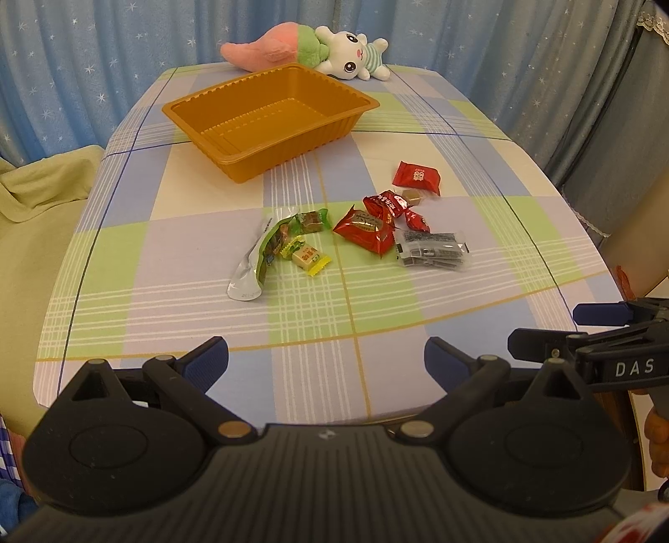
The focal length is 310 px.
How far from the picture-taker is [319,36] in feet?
1.849

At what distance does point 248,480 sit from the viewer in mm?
45

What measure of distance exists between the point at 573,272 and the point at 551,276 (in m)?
0.057

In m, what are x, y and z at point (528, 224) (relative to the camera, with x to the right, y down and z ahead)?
(0.311, -0.063, 0.407)

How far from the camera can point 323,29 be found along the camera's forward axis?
55.2 centimetres

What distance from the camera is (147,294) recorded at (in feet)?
0.935

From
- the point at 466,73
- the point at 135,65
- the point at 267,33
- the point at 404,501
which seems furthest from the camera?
the point at 466,73

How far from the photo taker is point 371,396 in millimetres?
251

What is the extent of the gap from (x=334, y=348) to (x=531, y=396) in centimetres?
22.1

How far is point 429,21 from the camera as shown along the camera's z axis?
0.684 metres

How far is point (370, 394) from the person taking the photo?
0.826ft

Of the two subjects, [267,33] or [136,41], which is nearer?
[267,33]

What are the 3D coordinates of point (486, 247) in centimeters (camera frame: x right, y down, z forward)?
(20.6, -2.2, 36.7)

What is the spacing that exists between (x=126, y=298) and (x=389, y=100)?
23.81 inches

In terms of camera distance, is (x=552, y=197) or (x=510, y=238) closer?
(x=510, y=238)

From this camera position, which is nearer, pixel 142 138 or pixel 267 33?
pixel 142 138

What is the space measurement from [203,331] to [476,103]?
1194mm

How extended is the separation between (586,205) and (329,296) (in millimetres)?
1426

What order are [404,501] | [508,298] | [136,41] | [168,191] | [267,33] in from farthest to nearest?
[136,41], [267,33], [168,191], [508,298], [404,501]

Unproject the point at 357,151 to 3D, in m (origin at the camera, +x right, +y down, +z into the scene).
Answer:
(0.047, -0.177, 0.461)

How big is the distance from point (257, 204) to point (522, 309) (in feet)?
1.141

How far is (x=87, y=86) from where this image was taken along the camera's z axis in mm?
628

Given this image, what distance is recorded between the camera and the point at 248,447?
54mm
